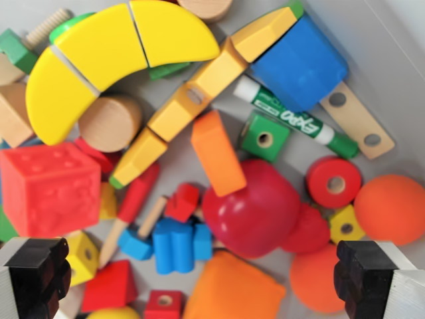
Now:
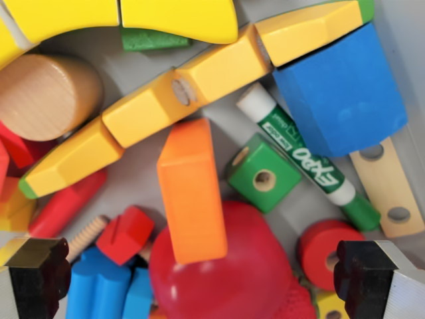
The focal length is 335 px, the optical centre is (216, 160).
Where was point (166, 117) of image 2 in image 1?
[189, 115]
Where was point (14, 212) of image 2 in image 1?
[107, 204]
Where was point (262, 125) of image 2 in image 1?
[254, 103]
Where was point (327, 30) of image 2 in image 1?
[273, 32]
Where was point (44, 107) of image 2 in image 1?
[113, 129]
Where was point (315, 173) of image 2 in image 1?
[300, 126]
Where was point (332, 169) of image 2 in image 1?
[312, 119]
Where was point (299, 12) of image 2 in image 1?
[256, 23]
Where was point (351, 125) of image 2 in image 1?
[308, 86]
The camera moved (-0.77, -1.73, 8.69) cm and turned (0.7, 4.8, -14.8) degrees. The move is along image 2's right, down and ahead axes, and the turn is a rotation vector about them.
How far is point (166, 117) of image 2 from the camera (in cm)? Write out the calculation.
Match in image 1: (189, 115)
Lens distortion: small
With the camera's turn undone = (189, 115) rotated by (-0.7, -4.8, 14.8) degrees = (173, 110)
Shift in x = 173 − 166 = 7 px, too small to triangulate
Depth ≈ 16.6 cm
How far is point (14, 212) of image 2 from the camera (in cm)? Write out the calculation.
Match in image 1: (107, 204)
Lens distortion: small
With the camera's turn undone = (107, 204) rotated by (-0.7, -4.8, 14.8) degrees = (67, 176)
Shift in x = 67 − 14 = 53 px
Pixels from centre = 67 − 216 = -149 px
Depth = (focal length × move right − pixels from centre × move ahead) ÷ shift = (335 × (-0.77) − (-149) × 8.69) ÷ 53 = (-257.95 − (-1294.81)) ÷ 53 = 1036.86 ÷ 53 = 19.6 cm
